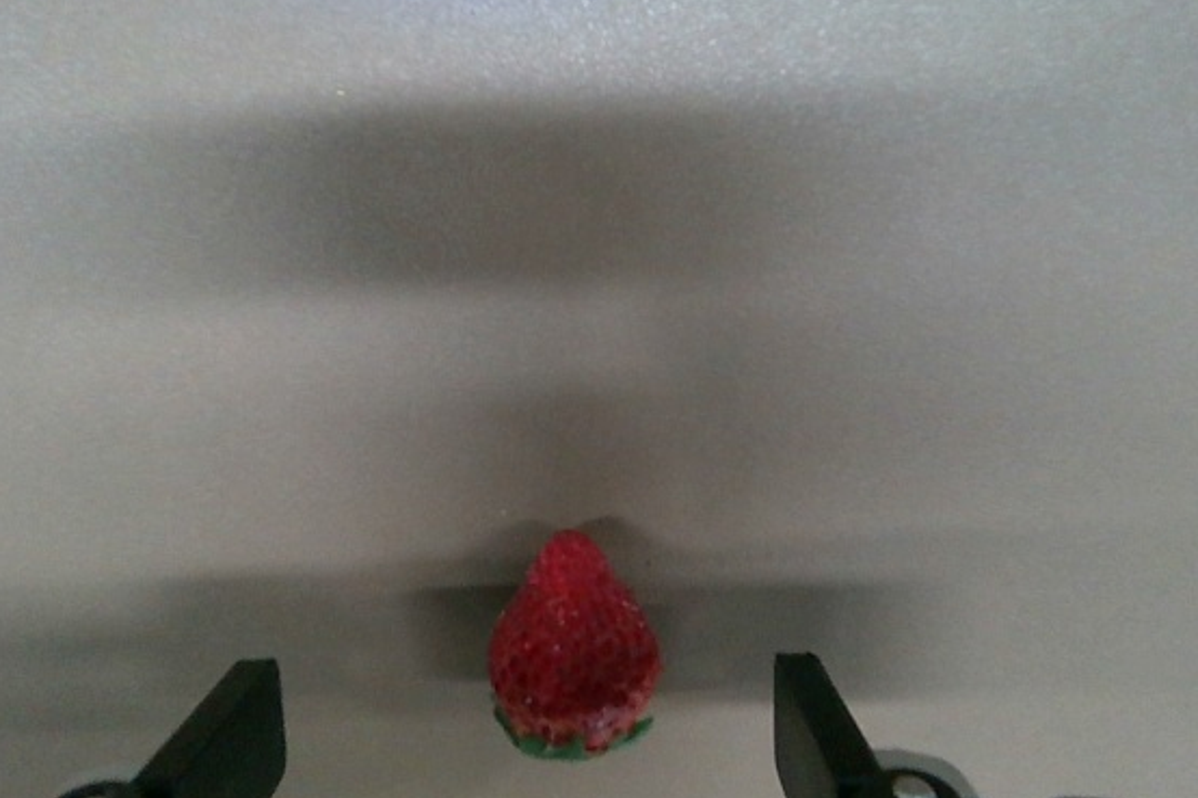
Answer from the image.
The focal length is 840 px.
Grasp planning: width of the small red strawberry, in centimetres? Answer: 2.9 cm.
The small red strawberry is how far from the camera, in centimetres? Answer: 14.4 cm.
